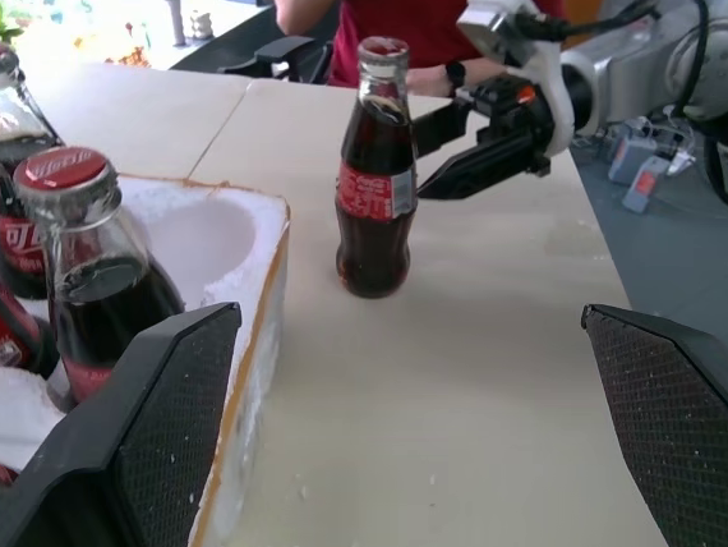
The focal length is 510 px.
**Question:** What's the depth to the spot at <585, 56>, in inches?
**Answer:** 13.5 in

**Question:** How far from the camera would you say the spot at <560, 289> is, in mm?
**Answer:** 399 mm

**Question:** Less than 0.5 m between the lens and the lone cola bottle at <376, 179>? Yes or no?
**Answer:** yes

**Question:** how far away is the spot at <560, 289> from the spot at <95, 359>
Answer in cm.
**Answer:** 33.3 cm

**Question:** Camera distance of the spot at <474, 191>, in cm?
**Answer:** 34.0 cm

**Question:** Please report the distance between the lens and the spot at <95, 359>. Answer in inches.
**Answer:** 7.3 in

